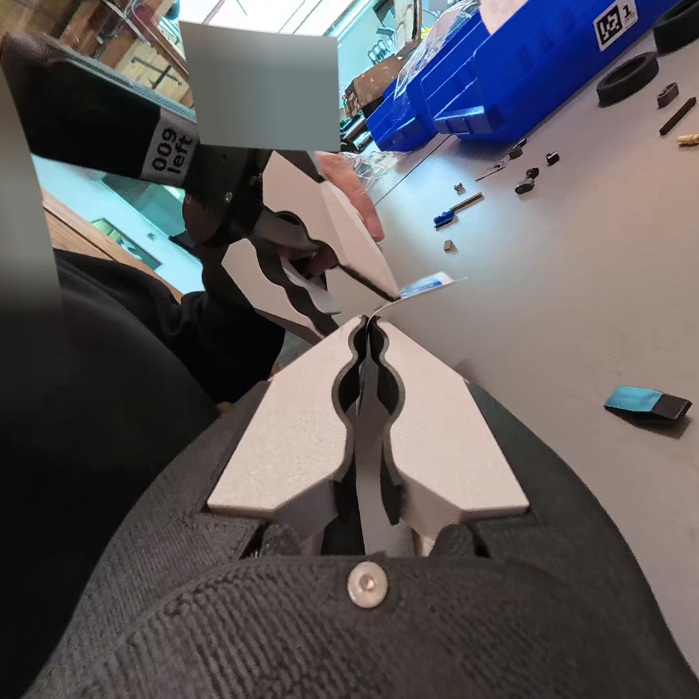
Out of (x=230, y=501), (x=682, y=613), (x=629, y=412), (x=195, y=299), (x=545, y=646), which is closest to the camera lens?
(x=545, y=646)

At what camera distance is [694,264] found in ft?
0.50

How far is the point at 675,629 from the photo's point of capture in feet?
0.30

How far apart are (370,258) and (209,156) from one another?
127mm

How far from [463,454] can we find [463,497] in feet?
0.03

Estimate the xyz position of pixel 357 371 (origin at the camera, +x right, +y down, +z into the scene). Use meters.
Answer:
(0.003, 0.007, 0.106)

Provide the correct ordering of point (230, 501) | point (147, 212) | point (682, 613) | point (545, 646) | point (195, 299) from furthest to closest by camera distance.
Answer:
point (147, 212)
point (195, 299)
point (682, 613)
point (230, 501)
point (545, 646)

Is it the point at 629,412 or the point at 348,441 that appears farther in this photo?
the point at 629,412

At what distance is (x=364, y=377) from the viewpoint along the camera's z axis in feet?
0.94

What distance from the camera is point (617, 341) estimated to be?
6.07 inches

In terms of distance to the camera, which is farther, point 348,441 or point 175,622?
point 348,441

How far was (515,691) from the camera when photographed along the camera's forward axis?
0.04 metres

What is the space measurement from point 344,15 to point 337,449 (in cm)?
649.5

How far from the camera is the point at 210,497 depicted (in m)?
0.07

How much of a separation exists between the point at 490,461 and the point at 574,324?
145mm

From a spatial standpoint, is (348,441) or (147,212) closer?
(348,441)

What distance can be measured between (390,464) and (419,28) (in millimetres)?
1310

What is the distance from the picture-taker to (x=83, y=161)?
0.17 meters

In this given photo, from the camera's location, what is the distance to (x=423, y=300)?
301mm

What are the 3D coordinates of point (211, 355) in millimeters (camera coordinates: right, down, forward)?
(-147, 7, 373)

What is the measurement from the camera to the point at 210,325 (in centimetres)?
35.7

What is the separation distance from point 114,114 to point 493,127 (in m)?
0.37

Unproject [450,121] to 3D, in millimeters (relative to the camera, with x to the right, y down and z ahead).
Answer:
(142, -314, 462)
